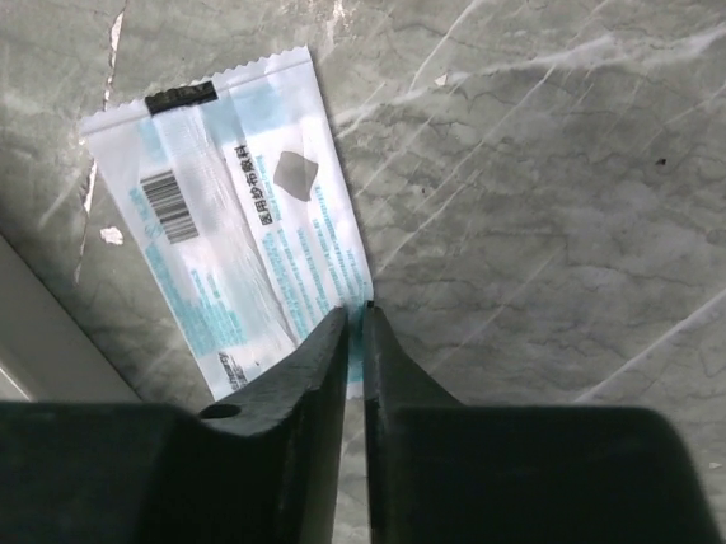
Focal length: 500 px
[request] depth from camera for the point at x=247, y=84
[reply] Around 13.1 cm
[request] the depth at the point at x=355, y=46?
[reply] Around 12.5 cm
[request] Camera distance of the point at x=537, y=247?
[reply] Around 13.9 cm
[request] What is the depth value of the point at x=350, y=159?
[reply] Around 13.5 cm
[request] From this vantage point, how far off is the point at x=443, y=399?
[reply] Around 8.0 cm
[request] need distance the point at x=537, y=247 to the point at x=56, y=362
[reply] Around 14.0 cm
[request] Checking: how far is the point at x=443, y=399 from the point at x=247, y=84?
[reply] Around 9.6 cm
[request] How far back from the lens is the point at x=394, y=136?
[reply] Around 13.2 cm
